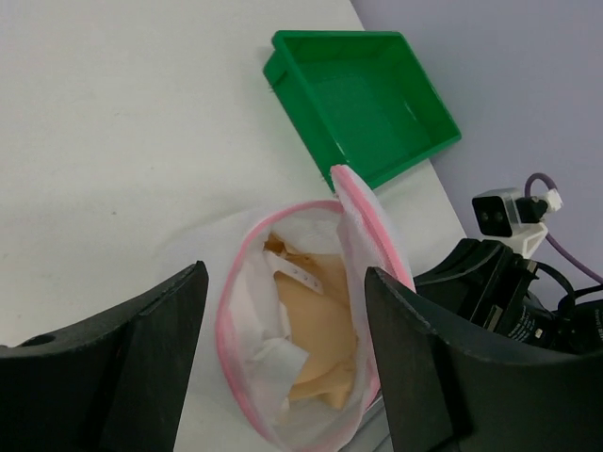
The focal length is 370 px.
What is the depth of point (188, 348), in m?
0.126
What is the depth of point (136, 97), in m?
0.397
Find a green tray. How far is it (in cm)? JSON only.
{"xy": [365, 108], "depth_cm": 66.0}
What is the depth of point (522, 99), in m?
0.649
